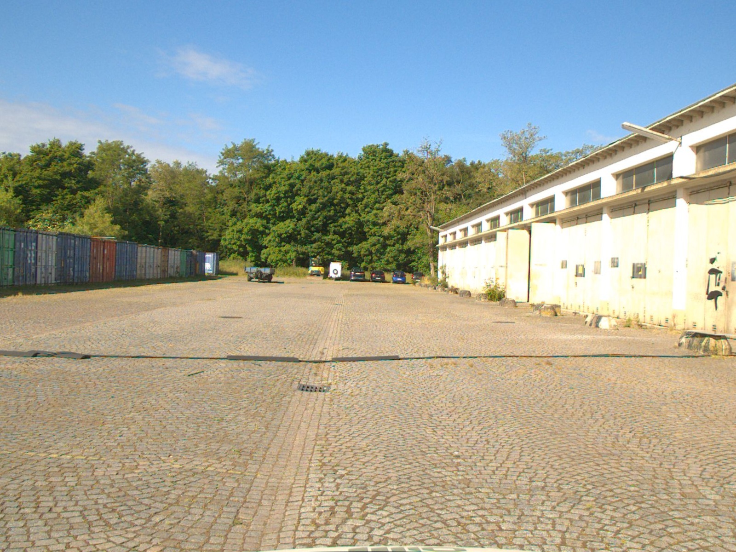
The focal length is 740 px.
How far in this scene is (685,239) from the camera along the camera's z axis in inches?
799

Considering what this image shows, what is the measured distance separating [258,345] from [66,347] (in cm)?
360

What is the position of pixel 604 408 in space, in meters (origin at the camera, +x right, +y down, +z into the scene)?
(2.71, 1.45, 8.51)

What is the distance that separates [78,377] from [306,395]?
3.12m

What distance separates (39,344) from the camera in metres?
14.0

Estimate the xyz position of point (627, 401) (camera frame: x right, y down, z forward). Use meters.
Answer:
(3.13, 1.45, 8.99)

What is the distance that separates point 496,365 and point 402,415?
4469 mm

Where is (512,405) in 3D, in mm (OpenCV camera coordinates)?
(1704, 1450, 8757)

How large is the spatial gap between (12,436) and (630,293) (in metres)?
21.3

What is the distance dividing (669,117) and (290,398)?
15.6 m

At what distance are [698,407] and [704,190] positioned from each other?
12.4 metres

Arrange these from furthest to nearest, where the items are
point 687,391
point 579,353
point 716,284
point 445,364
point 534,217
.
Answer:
point 534,217
point 716,284
point 579,353
point 445,364
point 687,391

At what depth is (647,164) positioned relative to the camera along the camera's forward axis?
76.7 feet

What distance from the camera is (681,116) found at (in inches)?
778

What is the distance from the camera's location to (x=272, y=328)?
62.1 feet

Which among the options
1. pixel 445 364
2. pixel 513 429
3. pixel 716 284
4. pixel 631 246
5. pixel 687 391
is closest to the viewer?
pixel 513 429

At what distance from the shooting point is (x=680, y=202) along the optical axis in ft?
67.4

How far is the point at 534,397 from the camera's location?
9.18 meters

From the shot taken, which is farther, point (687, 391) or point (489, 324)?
point (489, 324)

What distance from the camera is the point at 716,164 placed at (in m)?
18.9

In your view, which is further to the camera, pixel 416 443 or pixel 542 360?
pixel 542 360

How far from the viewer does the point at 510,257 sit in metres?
38.0

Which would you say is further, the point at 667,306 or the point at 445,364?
the point at 667,306
